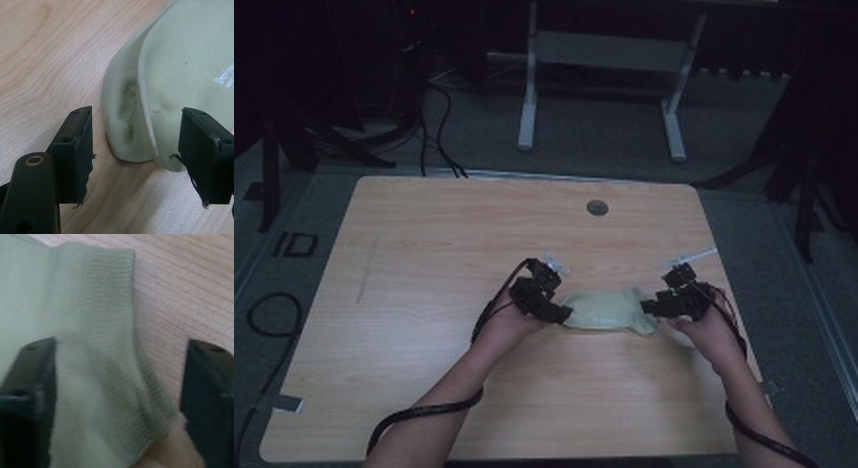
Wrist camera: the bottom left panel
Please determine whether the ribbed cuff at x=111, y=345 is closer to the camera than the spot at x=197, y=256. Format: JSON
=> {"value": true}
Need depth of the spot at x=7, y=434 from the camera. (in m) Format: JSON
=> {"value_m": 0.073}
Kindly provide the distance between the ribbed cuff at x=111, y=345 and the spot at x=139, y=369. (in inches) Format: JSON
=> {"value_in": 0.5}
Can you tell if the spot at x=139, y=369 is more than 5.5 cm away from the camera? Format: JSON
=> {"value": true}
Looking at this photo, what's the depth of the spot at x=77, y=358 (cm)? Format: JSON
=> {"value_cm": 11.3}
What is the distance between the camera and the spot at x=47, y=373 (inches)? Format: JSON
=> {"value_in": 3.3}
